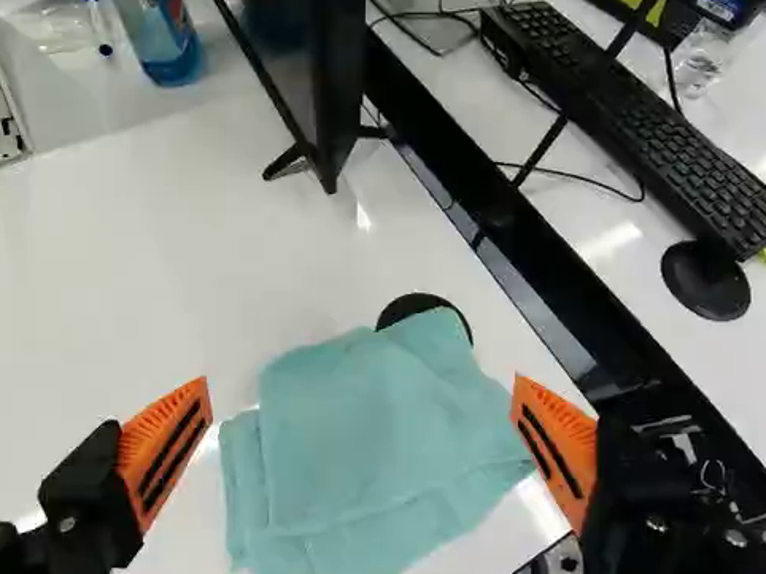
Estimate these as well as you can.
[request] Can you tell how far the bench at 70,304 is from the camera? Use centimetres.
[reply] roughly 35.5 cm
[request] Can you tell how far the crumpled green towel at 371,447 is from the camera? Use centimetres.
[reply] roughly 27.9 cm
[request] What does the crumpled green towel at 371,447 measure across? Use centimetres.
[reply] roughly 23.4 cm
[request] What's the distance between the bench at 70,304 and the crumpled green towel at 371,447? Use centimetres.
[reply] roughly 30.7 cm
